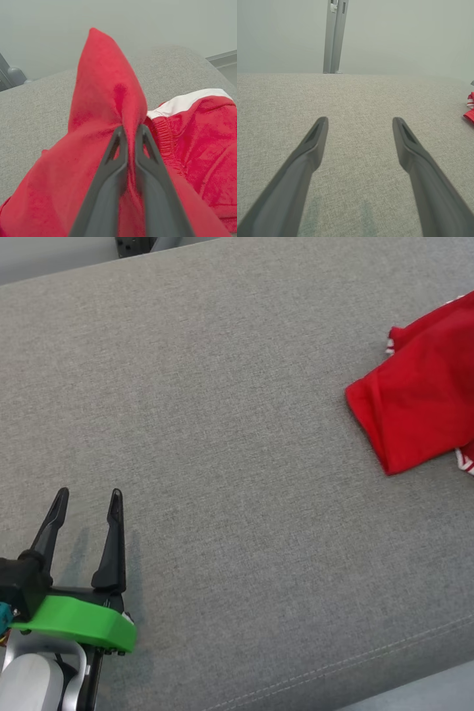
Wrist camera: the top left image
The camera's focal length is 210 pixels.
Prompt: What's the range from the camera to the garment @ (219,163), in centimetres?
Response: 22.2 centimetres

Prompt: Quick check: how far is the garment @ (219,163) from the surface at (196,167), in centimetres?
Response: 2.3 centimetres

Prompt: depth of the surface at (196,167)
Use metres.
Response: 0.230 metres

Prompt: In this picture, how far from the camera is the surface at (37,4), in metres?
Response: 0.461 metres

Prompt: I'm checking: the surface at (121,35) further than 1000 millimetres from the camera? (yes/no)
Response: No

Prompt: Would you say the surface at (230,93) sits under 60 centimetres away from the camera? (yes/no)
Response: Yes

